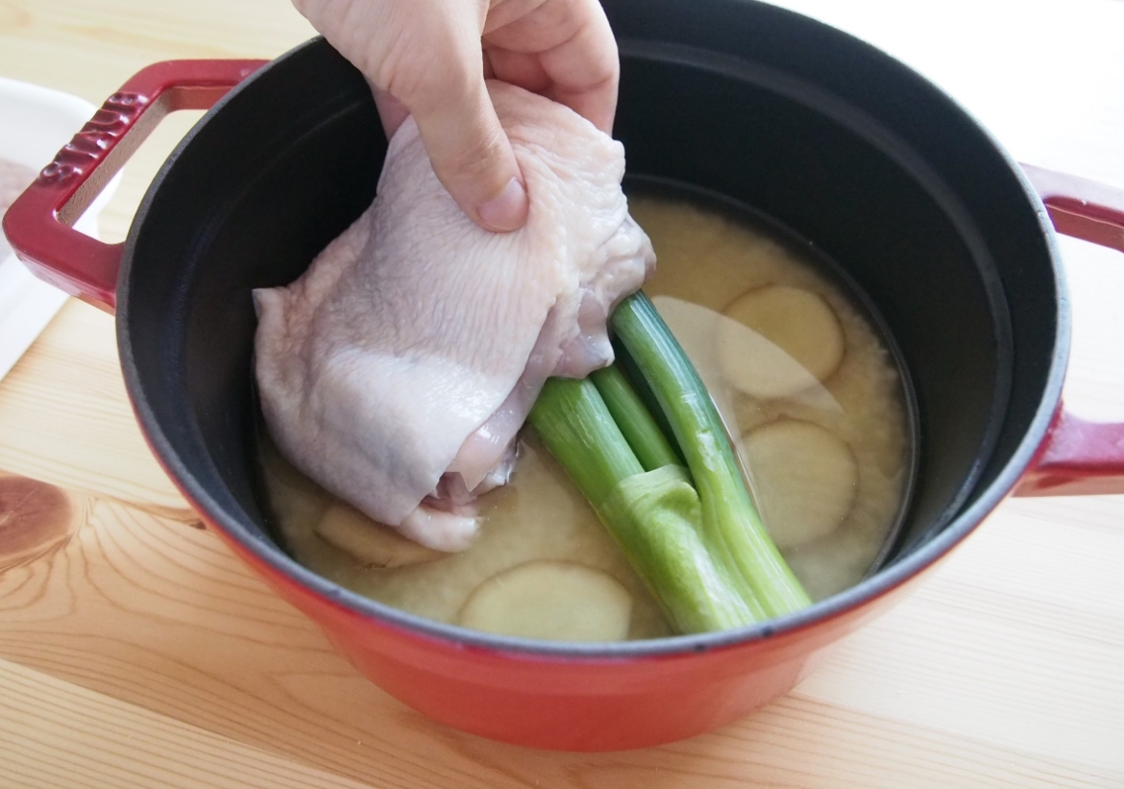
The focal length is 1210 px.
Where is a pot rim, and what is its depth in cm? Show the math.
Pixel: (616, 648)
Endpoints: (164, 465), (1020, 472)
Span in the image = sqrt((1020 - 164)^2 + (472 - 465)^2) = 856 px
Actual span ≈ 16.8 cm
Depth = focal length * actual span / span in the image = 1210 * 16.8 / 856 = 23.7 cm
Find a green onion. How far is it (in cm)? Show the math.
Pixel: (708, 458)
Endpoints: (629, 297), (782, 614)
Span in the image = sqrt((782 - 629)^2 + (614 - 297)^2) = 352 px
Actual span ≈ 9.5 cm
Depth = focal length * actual span / span in the image = 1210 * 9.5 / 352 = 32.7 cm
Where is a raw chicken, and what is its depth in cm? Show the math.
Pixel: (447, 325)
Endpoints: (318, 480), (605, 136)
Span in the image = sqrt((605 - 318)^2 + (480 - 136)^2) = 448 px
Actual span ≈ 12.4 cm
Depth = focal length * actual span / span in the image = 1210 * 12.4 / 448 = 33.5 cm
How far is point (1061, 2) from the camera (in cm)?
48.0
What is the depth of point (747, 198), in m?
0.40
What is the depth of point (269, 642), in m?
0.31
